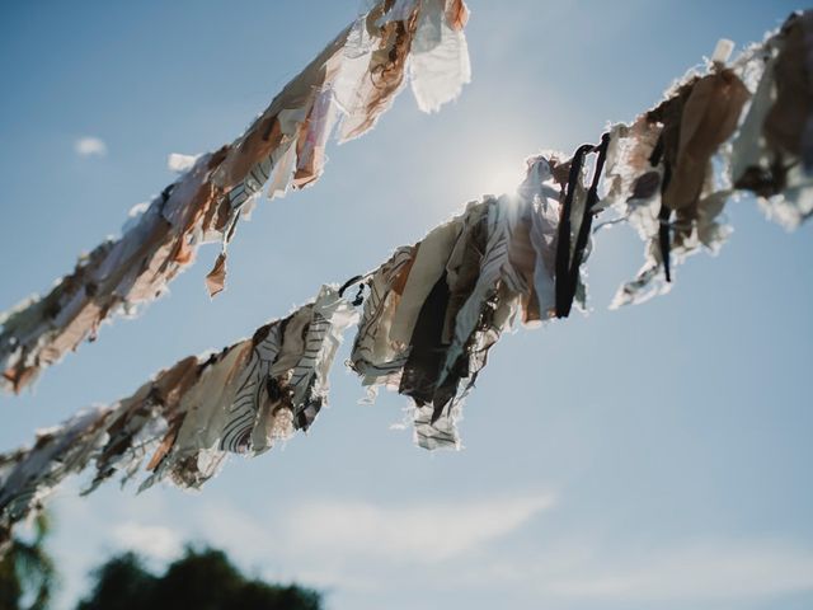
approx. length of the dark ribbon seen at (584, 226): 180 mm
